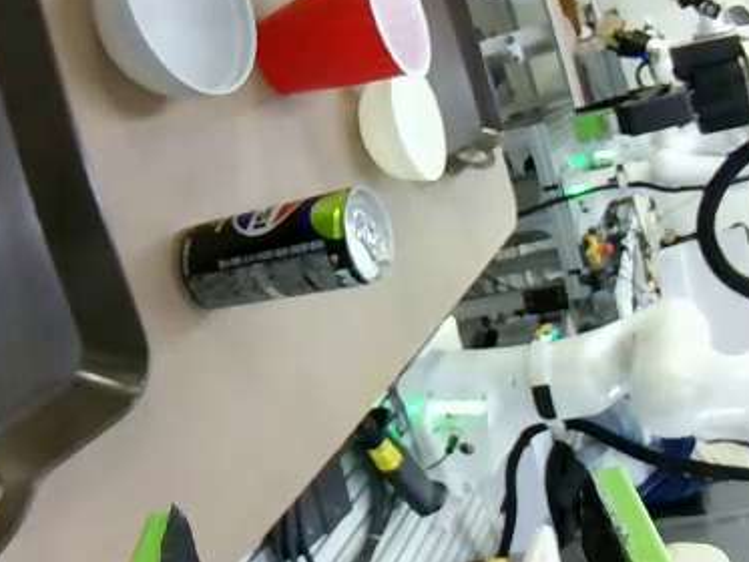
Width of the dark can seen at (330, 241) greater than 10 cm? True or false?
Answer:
false
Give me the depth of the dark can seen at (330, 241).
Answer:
14.7 in
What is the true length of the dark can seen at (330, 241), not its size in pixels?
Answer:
5.0 in
